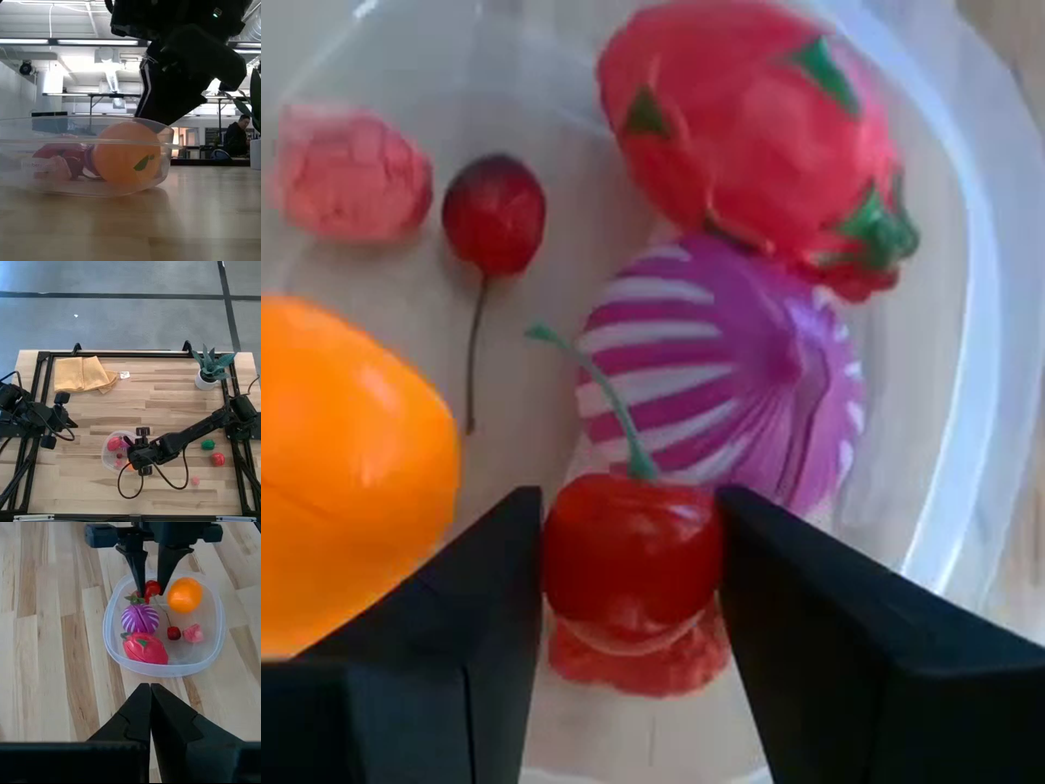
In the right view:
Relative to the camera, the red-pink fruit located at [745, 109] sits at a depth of 5.1 in.
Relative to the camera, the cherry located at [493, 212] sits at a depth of 5.3 in.
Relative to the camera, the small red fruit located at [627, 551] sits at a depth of 3.6 in.
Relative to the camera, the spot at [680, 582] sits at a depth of 3.7 in.
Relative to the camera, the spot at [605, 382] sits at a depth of 4.7 in.
